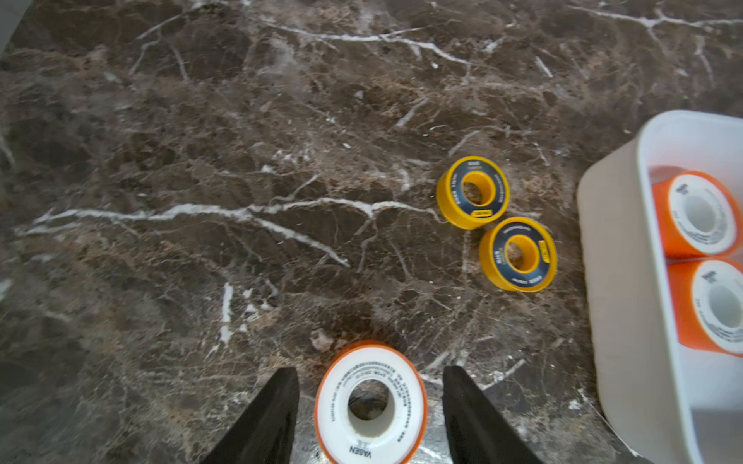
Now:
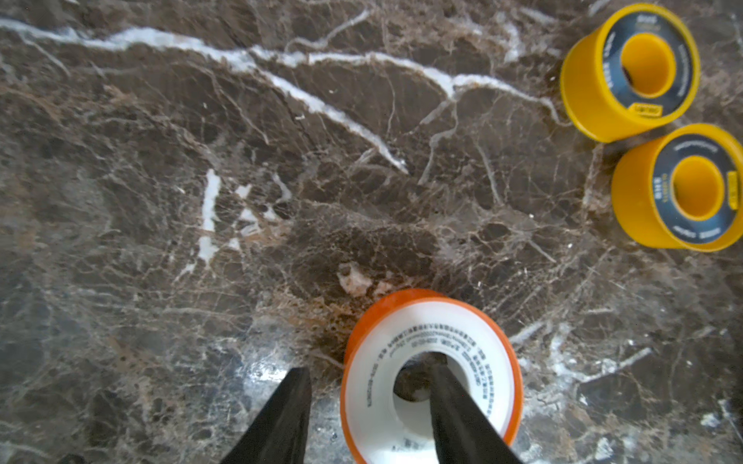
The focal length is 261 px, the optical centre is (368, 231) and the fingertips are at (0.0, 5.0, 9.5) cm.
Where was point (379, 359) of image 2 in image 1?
[336, 389]
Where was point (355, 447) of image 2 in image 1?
[326, 449]
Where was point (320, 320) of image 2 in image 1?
[301, 371]
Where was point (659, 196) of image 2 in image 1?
[500, 261]
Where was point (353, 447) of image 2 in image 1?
[325, 450]
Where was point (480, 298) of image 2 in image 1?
[405, 341]
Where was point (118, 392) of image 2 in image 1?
[169, 442]
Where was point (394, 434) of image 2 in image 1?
[350, 438]
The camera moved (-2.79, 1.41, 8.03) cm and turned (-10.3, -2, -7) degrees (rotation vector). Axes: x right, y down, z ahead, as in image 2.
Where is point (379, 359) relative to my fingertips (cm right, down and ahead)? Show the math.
Same point in image 1: (336, 389)
Lens distortion: small
Without the rotation = (336, 389) rotated by (10.3, 2, 7) degrees = (333, 326)
Shift in x = 333 - 379 = -46 px
Pixels from centre = 333 - 368 = -35 px
Depth = (focal length * move right - pixels from centre * move ahead) / shift = (261 * (-2.79) - (-35) * 8.03) / (-46) = (-728.19 - (-281.05)) / (-46) = -447.14 / (-46) = 9.7 cm
Right of the camera ≈ 0.4 cm
Down from the camera ≈ 4.5 cm
From the fingertips = (right, down, depth) - fingertips = (0.4, 4.5, 9.7) - (0.0, 5.0, 9.5) = (0.4, -0.5, 0.2) cm
Between the fingers? yes
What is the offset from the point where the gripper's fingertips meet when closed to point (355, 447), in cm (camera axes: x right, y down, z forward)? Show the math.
Same point in image 1: (326, 449)
Lens distortion: small
Without the rotation = (326, 449) rotated by (10.3, 2, 7) degrees = (319, 373)
Shift in y = 373 - 447 = -74 px
Pixels from centre = 373 - 231 = 142 px
Depth = (focal length * move down - pixels from centre * move ahead) / shift = (261 * 1.41 - 142 * 8.03) / (-74) = (368.01 - 1140.26) / (-74) = -772.25 / (-74) = 10.4 cm
Right of the camera ≈ -0.5 cm
Down from the camera ≈ 8.1 cm
From the fingertips = (right, down, depth) - fingertips = (-0.5, 8.1, 10.4) - (0.0, 5.0, 9.5) = (-0.5, 3.1, 0.9) cm
Between the fingers? no
